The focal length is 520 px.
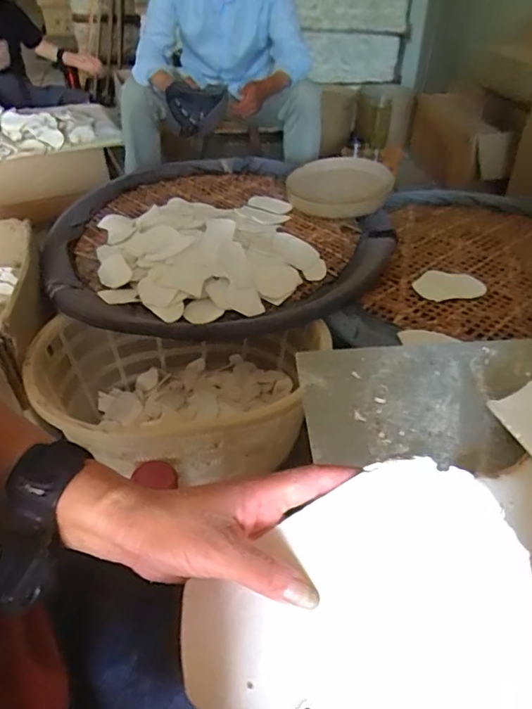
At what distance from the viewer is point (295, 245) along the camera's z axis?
1.35 metres

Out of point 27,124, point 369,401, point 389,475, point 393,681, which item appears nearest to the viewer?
point 393,681

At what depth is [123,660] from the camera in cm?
37.3

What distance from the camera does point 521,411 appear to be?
1.570ft

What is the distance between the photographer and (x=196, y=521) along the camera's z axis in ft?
0.94

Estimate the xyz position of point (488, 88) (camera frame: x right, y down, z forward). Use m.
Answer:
(1.059, -1.263, 2.483)

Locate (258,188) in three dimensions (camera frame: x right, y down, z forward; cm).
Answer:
(-2.4, -53.5, 168.8)

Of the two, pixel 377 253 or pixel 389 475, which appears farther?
pixel 377 253

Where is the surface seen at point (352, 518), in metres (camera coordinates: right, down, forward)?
(0.051, 0.096, 0.307)

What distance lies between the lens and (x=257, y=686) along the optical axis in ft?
0.90

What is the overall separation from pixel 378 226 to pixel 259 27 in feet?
4.43

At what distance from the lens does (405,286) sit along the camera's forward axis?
3.953 ft

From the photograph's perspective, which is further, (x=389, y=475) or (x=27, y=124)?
(x=27, y=124)

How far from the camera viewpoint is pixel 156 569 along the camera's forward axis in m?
0.30

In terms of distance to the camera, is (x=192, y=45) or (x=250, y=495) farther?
(x=192, y=45)

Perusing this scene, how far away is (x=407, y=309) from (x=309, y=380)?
0.65 m

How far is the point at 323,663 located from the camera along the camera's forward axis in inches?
10.84

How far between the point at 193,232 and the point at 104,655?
1042mm

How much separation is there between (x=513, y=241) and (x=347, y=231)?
0.42m

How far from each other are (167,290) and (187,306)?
0.177ft

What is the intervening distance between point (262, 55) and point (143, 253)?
1.49 m

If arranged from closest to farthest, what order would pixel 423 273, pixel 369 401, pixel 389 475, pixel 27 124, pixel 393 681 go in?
1. pixel 393 681
2. pixel 389 475
3. pixel 369 401
4. pixel 423 273
5. pixel 27 124

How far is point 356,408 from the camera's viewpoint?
525mm
